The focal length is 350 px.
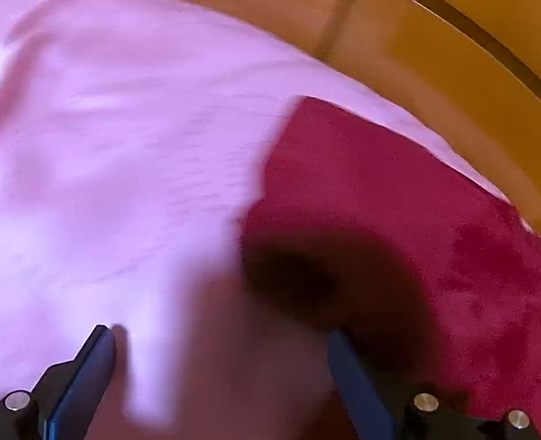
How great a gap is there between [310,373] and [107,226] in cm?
10.0

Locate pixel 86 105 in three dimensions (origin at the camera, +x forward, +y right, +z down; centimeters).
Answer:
(17.9, -10.6, -6.9)

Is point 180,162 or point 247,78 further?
point 247,78

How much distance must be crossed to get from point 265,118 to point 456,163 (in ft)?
0.746

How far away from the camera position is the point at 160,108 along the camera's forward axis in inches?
8.01

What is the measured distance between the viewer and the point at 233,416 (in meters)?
0.106

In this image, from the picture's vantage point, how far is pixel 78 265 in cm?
11.5

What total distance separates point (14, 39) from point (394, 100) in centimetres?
42.5

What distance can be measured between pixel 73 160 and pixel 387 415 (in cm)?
16.4

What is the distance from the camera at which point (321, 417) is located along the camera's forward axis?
0.379ft

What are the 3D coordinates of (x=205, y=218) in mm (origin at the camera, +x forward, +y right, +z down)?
(156, -29, -1)

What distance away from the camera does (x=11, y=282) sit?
0.097 metres

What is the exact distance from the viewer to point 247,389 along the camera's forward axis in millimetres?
114

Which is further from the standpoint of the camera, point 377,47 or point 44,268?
point 377,47

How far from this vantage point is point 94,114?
177 mm

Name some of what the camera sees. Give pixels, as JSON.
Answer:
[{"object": "garment", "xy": [420, 215]}]

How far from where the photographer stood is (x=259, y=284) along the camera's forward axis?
0.470 feet

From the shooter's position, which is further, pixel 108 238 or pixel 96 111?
pixel 96 111
